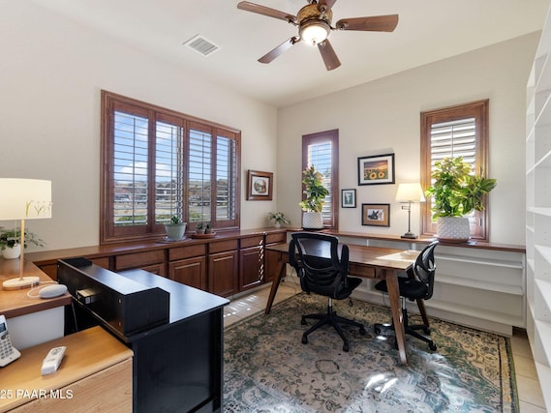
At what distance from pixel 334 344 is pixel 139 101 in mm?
3445

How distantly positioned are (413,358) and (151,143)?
3601mm

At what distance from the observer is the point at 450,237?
9.28 feet

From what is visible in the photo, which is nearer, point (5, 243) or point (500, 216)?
point (5, 243)

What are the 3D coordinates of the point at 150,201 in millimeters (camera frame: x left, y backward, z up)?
(1528, -3272, 62)

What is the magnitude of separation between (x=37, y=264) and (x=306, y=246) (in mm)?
2207

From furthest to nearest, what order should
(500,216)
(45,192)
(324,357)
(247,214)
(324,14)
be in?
(247,214)
(500,216)
(324,357)
(324,14)
(45,192)

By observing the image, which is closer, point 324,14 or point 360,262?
point 324,14

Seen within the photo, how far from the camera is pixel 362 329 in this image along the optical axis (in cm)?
260

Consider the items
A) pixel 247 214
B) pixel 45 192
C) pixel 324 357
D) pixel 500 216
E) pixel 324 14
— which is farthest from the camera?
pixel 247 214

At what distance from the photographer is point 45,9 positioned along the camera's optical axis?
8.30 feet

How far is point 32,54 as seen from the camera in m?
2.48

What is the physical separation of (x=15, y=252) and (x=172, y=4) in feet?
8.19

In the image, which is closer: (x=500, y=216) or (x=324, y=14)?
(x=324, y=14)

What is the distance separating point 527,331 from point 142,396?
3.26 metres

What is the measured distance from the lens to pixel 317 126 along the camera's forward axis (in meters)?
4.41

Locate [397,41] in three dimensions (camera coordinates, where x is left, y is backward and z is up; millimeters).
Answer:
(-1350, -2802, 1825)

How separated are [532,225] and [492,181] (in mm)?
620

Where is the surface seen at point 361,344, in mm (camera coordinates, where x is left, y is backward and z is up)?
(-821, -2425, -1309)

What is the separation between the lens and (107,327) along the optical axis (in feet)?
4.31

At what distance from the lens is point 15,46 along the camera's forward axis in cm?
239

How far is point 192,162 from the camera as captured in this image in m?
3.69

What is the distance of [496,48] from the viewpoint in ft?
9.14
